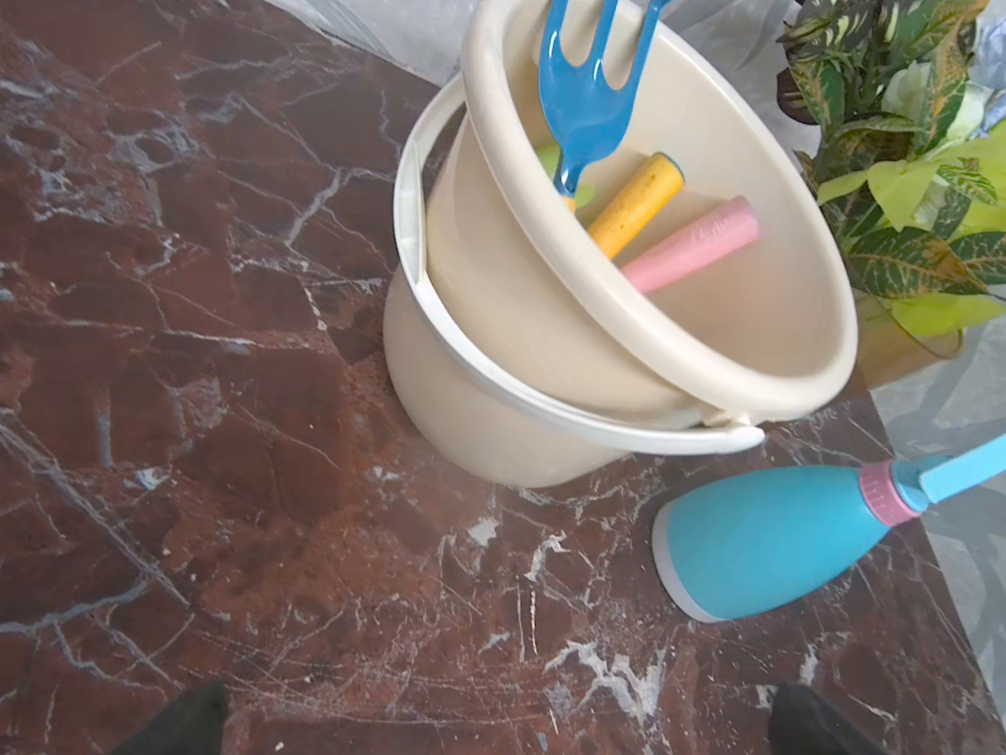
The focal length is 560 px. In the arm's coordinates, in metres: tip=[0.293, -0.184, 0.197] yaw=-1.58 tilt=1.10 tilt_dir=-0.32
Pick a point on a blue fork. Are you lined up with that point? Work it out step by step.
Blue fork: at (585, 104)
Going straight down, the gripper lands at: (263, 743)
Offset right in the picture ≈ 0.070 m
Offset up in the picture ≈ 0.254 m
Picture right, in the arm's axes = (cos(yaw), sin(yaw)) = (cos(-1.58), sin(-1.58)) = (-0.009, -1.000)
Picture up, in the arm's axes = (-sin(yaw), cos(yaw)) = (1.000, -0.009)
Move = offset right · picture right + offset up · picture up = 0.070 · (-0.009, -1.000) + 0.254 · (1.000, -0.009) = (0.253, -0.072) m
New position = tip + move = (0.293, -0.184) + (0.253, -0.072) = (0.546, -0.256) m
Distance to move = √(0.253² + (-0.072)²) = 0.263 m
Lined up (within 0.02 m)? 0.263 ≥ 0.02, so no
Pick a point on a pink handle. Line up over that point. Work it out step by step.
Pink handle: at (689, 244)
Going straight down, the gripper lands at: (263, 743)
Offset right in the picture ≈ 0.156 m
Offset up in the picture ≈ 0.225 m
Picture right, in the arm's axes = (cos(yaw), sin(yaw)) = (cos(-1.58), sin(-1.58)) = (-0.009, -1.000)
Picture up, in the arm's axes = (-sin(yaw), cos(yaw)) = (1.000, -0.009)
Move = offset right · picture right + offset up · picture up = 0.156 · (-0.009, -1.000) + 0.225 · (1.000, -0.009) = (0.224, -0.158) m
New position = tip + move = (0.293, -0.184) + (0.224, -0.158) = (0.517, -0.342) m
Distance to move = √(0.224² + (-0.158)²) = 0.274 m
Lined up before moving (within 0.02 m)? 0.274 ≥ 0.02, so no
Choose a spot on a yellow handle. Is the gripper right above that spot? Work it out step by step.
Yellow handle: at (632, 201)
Going straight down, the gripper lands at: (263, 743)
Offset right in the picture ≈ 0.129 m
Offset up in the picture ≈ 0.253 m
Picture right, in the arm's axes = (cos(yaw), sin(yaw)) = (cos(-1.58), sin(-1.58)) = (-0.009, -1.000)
Picture up, in the arm's axes = (-sin(yaw), cos(yaw)) = (1.000, -0.009)
Move = offset right · picture right + offset up · picture up = 0.129 · (-0.009, -1.000) + 0.253 · (1.000, -0.009) = (0.252, -0.131) m
New position = tip + move = (0.293, -0.184) + (0.252, -0.131) = (0.545, -0.315) m
Distance to move = √(0.252² + (-0.131)²) = 0.284 m
Lined up (within 0.02 m)? 0.284 ≥ 0.02, so no
